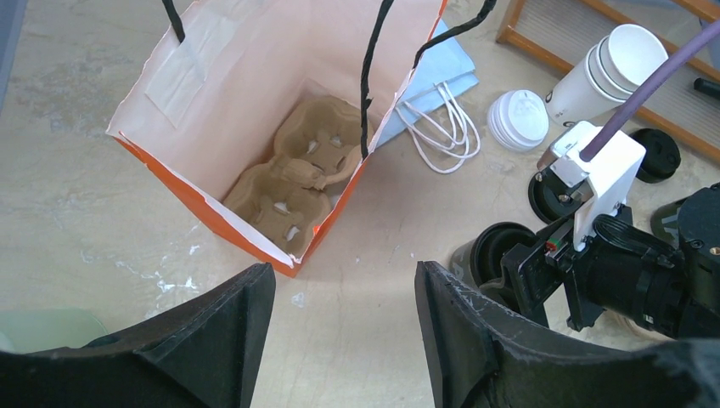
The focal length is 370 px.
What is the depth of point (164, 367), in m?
0.068
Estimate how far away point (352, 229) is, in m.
0.462
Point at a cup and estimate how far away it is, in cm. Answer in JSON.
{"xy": [576, 101], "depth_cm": 50.0}
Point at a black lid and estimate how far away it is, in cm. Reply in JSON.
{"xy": [660, 161], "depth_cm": 55.9}
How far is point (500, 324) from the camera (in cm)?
8.6
